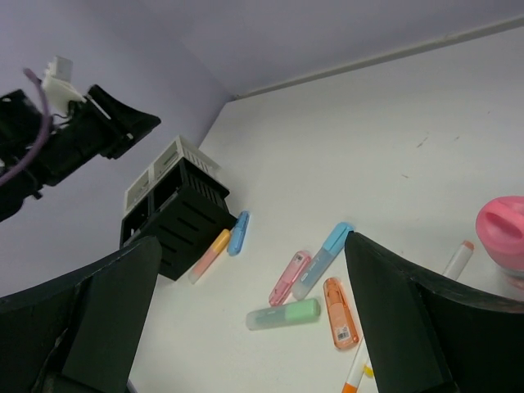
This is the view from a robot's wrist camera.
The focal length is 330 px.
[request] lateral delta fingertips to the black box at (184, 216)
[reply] Left 0.130 metres
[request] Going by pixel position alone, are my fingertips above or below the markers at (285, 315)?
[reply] Above
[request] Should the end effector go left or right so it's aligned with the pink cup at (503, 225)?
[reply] Right
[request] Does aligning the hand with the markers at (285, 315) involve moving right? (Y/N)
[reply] Y
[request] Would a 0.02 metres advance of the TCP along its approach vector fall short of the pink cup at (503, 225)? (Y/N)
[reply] Y
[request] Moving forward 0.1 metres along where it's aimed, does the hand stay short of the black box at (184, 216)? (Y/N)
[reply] Y
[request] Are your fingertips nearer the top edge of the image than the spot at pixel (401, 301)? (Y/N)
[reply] Y
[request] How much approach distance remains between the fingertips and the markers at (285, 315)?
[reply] 0.068 metres
